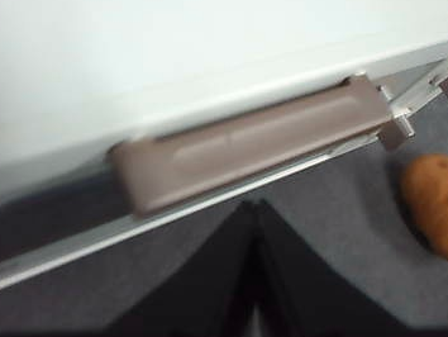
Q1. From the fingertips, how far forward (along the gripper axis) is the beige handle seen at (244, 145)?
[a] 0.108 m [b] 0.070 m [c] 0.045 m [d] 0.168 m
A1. [a]

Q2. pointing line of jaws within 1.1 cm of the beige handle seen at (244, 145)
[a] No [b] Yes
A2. [a]

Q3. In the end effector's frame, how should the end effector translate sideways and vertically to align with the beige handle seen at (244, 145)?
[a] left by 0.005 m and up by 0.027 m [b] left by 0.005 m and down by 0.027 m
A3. [b]

